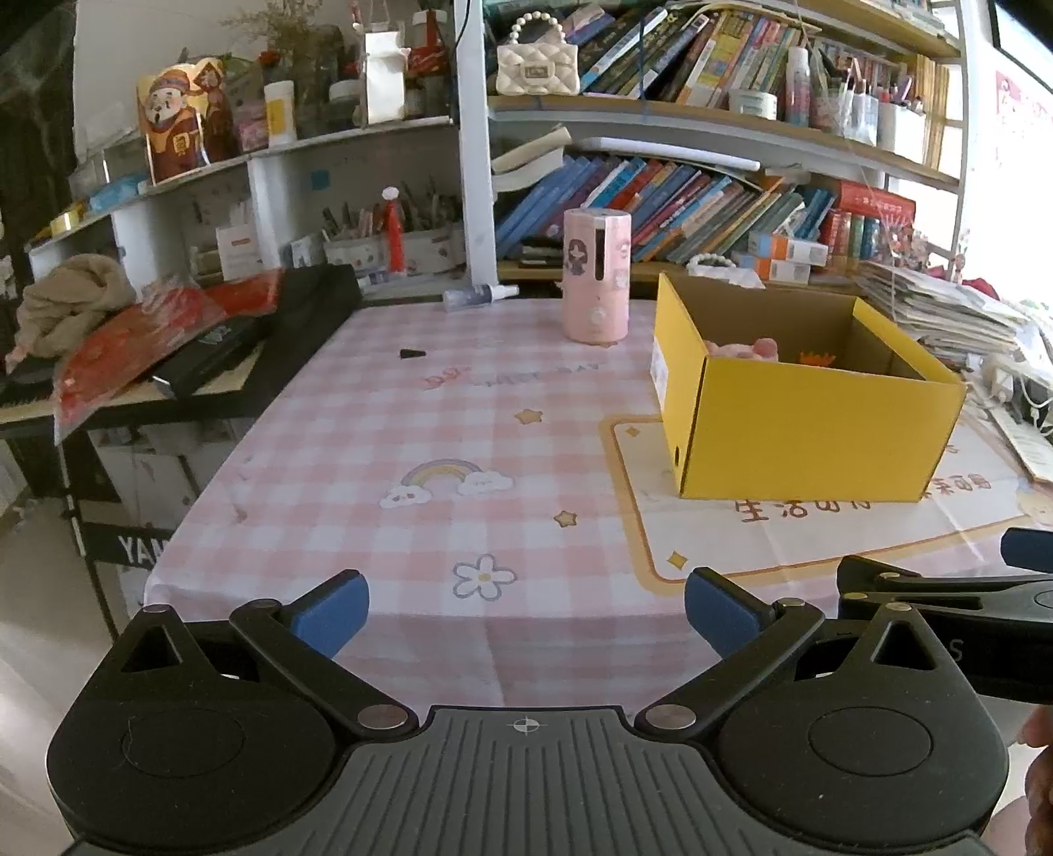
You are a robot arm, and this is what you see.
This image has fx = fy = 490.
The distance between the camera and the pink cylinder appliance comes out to 0.528 metres.
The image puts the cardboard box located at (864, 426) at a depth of 0.309 metres.
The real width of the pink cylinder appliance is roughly 0.081 metres.
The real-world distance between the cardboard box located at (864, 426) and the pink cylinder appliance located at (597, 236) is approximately 0.363 metres.
